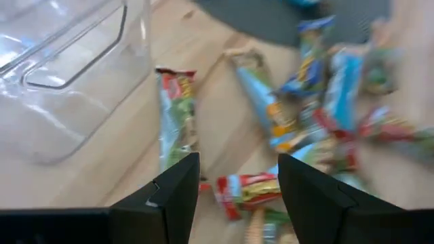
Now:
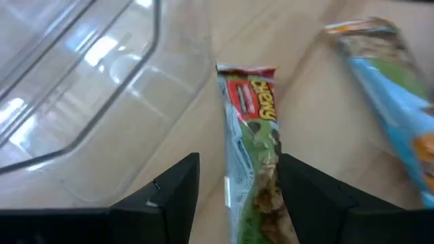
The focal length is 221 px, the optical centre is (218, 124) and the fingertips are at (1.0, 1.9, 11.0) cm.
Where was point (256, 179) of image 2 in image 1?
[180, 132]
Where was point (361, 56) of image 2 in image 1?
[242, 67]
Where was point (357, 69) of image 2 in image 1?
[240, 74]
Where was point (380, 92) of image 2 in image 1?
[250, 86]
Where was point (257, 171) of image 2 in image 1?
[180, 127]
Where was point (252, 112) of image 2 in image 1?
[178, 94]
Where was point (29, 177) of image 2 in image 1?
out of view
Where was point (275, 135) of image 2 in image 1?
[191, 106]
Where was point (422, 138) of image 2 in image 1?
[268, 108]
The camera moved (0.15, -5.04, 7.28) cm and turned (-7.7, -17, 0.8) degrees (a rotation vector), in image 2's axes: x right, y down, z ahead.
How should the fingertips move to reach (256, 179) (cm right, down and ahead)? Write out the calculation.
Same point in image 1: (180, 132)
Lens distortion: small
With the camera's turn undone = (180, 132) rotated by (7.7, 17, -0.8) degrees = (246, 102)
Disparity in y = 102 - 179 = -77 px
Pixels from centre = 102 - 124 = -22 px
Depth = (focal length * move down - pixels from centre * move ahead) / disparity = (221 * (-5.04) - (-22) * 7.28) / (-77) = (-1113.84 - (-160.16)) / (-77) = -953.68 / (-77) = 12.4 cm
Right of the camera = (x - centre x) * depth / focal length = (256 - 218) * 12.4 / 221 = 2.1 cm
Down from the camera = (y - centre y) * depth / focal length = (179 - 124) * 12.4 / 221 = 3.1 cm
Offset = (right, down, depth) - fingertips = (2.1, 3.1, 12.4) - (1.0, 1.9, 11.0) = (1.1, 1.2, 1.4) cm
If I closed now, would that point be between the fingertips? maybe
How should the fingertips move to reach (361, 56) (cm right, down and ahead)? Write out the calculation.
Same point in image 1: (242, 67)
Lens distortion: small
With the camera's turn undone = (242, 67) rotated by (7.7, 17, -0.8) degrees = (315, 27)
Disparity in x = 315 - 361 = -46 px
Pixels from centre = 315 - 218 = 97 px
Depth = (focal length * move right - pixels from centre * move ahead) / disparity = (221 * 0.15 - 97 * 7.28) / (-46) = (33.15 - 706.16) / (-46) = -673.01 / (-46) = 14.6 cm
Right of the camera ~ 9.6 cm
Down from the camera ~ -4.5 cm
Offset = (right, down, depth) - fingertips = (9.6, -4.5, 14.6) - (1.0, 1.9, 11.0) = (8.6, -6.4, 3.6) cm
If I closed now, would that point be between the fingertips? no
